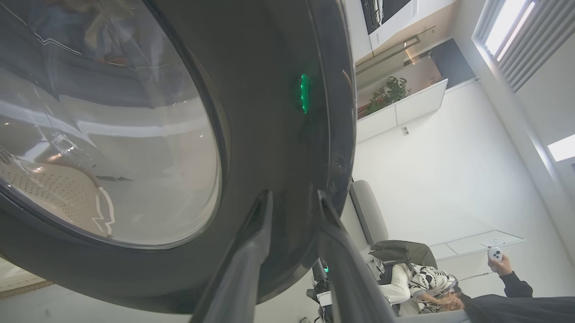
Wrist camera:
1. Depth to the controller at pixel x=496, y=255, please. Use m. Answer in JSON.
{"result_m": 0.65}
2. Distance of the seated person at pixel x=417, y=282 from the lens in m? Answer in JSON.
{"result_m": 1.24}
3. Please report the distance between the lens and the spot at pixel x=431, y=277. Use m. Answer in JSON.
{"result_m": 1.22}
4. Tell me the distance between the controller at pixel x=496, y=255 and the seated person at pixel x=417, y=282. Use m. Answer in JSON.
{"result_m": 0.74}
